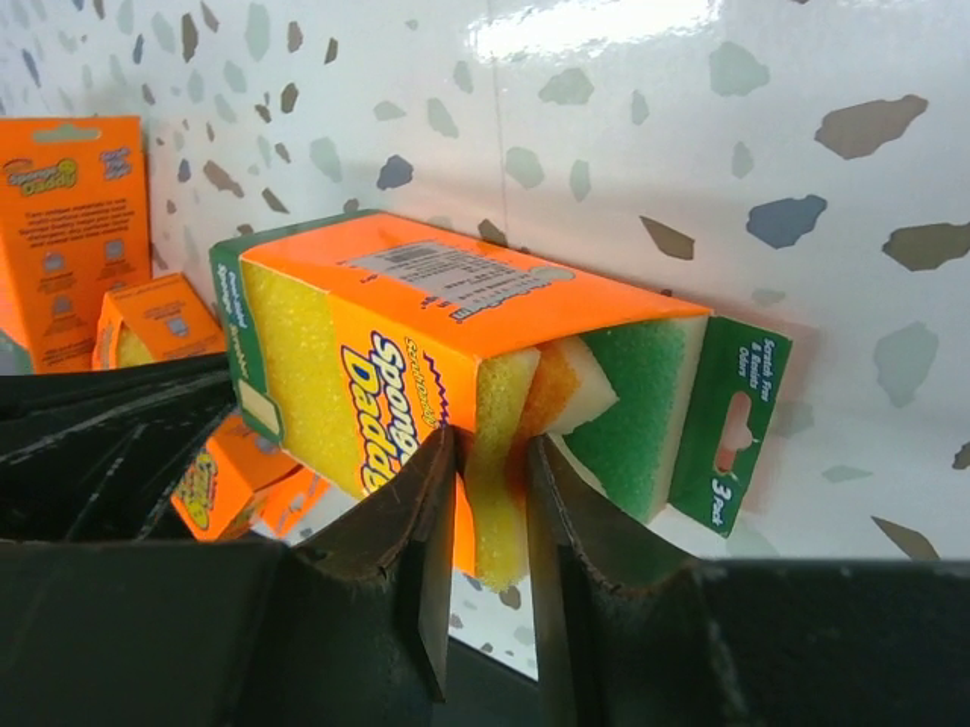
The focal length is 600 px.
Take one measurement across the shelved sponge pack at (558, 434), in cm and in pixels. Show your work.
Physical size: about 16.9 cm
Edges: (227, 336), (743, 489)
Apparent size = sqrt((743 - 227)^2 + (489 - 336)^2) = 538 px
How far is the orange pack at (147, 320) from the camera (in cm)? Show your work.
Physical size: about 5.9 cm
Edges: (97, 329), (208, 311)
Apparent size = sqrt((208 - 97)^2 + (329 - 311)^2) = 112 px
Depth = focal length * physical size / apparent size = 600 * 5.9 / 112 = 31.6 cm
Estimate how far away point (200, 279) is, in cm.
32.8
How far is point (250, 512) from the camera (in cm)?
34.9
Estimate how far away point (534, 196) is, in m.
0.189
